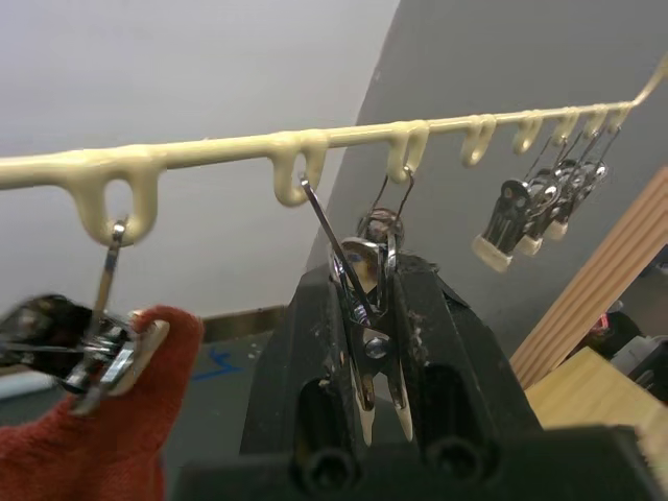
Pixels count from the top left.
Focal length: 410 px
- Would point x=370, y=378 be more than 21 cm from the camera in this shot? (Y/N)
= N
- Check whether the distance from the camera to point x=335, y=306 is below 10 cm. (Y/N)
= Y
- How far does point x=335, y=306 sit from point x=370, y=378 (centimetres)? Just the number.
= 1.9
- is point x=522, y=373 behind point x=455, y=338 depth-wise
(Y/N)
= Y
- Using depth, how far is point x=455, y=338 from point x=550, y=332 (centimetres)? Just the number.
= 40.8
- From the viewpoint of this shot, is point x=383, y=283 under 18 cm away? (Y/N)
= Y
